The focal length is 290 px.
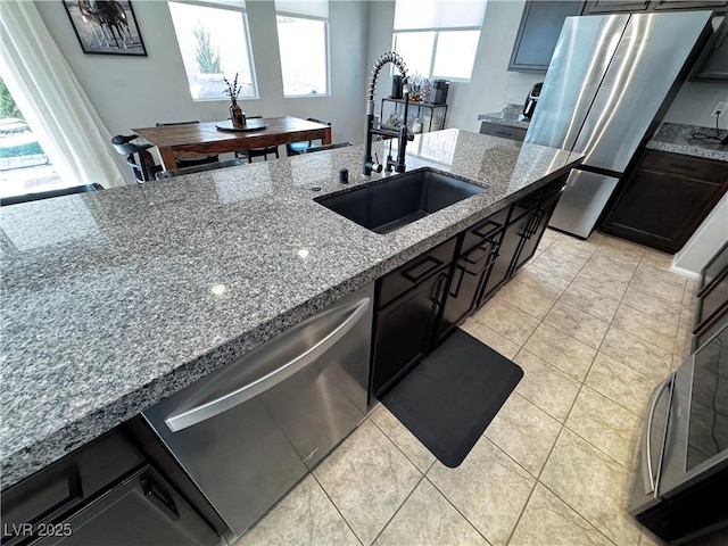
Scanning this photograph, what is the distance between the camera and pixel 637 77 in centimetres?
226

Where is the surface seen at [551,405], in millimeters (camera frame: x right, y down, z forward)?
(987, 699, 1528)

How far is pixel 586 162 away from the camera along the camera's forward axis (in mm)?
2705

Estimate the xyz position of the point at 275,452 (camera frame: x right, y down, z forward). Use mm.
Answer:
(-283, 576, 932)

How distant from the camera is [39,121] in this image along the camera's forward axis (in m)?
2.68

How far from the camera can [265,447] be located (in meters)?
0.88

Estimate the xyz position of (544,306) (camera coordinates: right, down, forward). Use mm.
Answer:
(1347, 251, 2164)

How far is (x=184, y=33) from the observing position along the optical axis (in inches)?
133

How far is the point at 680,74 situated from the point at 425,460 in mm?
3266

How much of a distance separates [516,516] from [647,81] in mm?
3103

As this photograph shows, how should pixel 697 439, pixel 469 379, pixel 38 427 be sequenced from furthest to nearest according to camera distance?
pixel 469 379
pixel 697 439
pixel 38 427

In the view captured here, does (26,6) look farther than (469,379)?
Yes

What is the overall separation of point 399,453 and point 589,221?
2.92m

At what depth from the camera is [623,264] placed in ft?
8.71

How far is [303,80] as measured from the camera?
15.0ft

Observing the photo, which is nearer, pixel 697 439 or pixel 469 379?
pixel 697 439

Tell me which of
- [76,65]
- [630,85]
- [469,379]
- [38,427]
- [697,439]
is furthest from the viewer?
[76,65]

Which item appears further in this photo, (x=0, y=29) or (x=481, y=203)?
(x=0, y=29)

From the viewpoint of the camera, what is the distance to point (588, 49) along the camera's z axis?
240 centimetres

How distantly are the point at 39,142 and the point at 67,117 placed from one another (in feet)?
1.15

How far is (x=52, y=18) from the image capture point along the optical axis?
104 inches

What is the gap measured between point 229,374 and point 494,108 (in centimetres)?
450

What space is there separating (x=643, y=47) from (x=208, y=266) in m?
3.35
